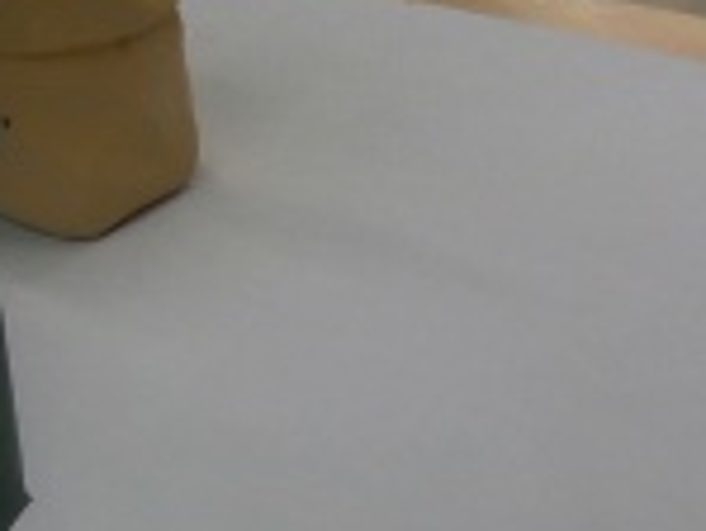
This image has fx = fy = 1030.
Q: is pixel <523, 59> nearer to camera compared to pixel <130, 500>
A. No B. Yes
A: A
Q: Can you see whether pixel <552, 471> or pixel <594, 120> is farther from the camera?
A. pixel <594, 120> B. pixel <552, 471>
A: A
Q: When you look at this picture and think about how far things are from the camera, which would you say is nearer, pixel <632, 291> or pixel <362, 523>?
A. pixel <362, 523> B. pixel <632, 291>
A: A
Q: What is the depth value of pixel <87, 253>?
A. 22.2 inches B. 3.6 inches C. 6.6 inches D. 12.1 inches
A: D
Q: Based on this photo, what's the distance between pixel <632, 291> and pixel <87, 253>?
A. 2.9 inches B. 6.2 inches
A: B
